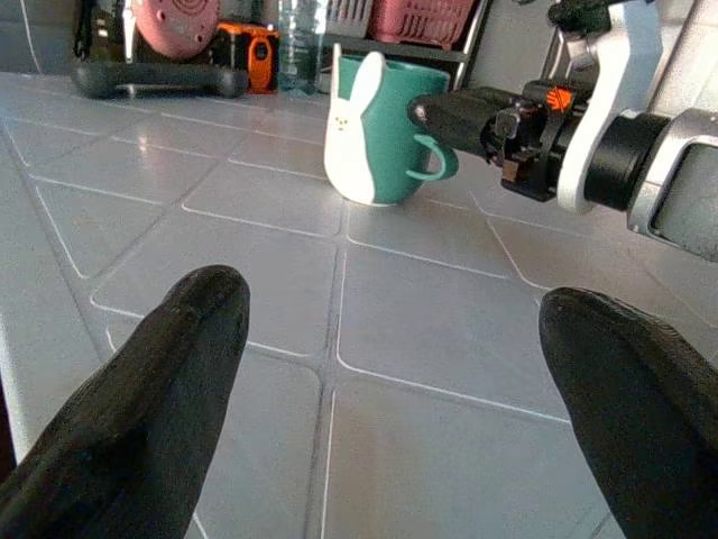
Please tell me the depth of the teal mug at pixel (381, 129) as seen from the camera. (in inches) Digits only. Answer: 11.8
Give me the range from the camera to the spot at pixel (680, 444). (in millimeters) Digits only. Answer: 62
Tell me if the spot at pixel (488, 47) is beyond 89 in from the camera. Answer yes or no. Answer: No.
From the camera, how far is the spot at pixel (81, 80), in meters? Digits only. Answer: 0.465
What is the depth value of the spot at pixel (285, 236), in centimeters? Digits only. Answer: 26.9
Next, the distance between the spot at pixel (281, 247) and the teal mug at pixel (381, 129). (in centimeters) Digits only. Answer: 10.8
